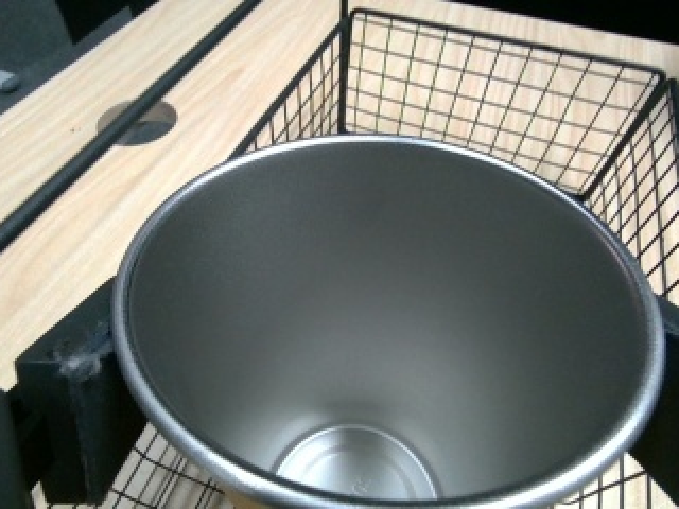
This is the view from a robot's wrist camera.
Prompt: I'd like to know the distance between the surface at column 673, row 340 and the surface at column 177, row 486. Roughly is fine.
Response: The distance is about 6 inches.

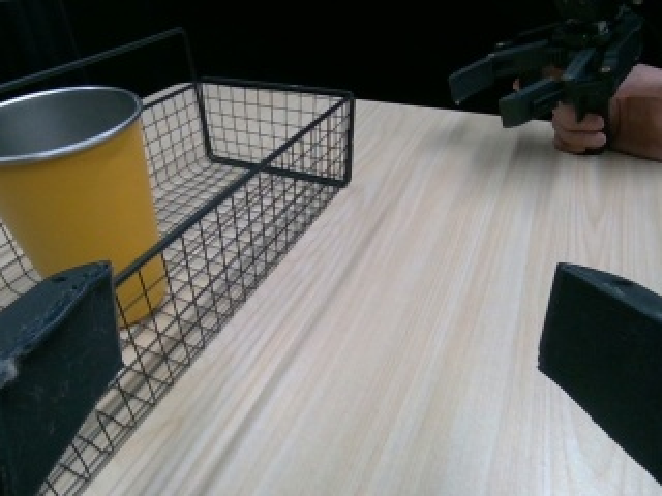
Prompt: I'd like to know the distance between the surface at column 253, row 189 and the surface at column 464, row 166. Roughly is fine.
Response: The distance is about 7 inches.

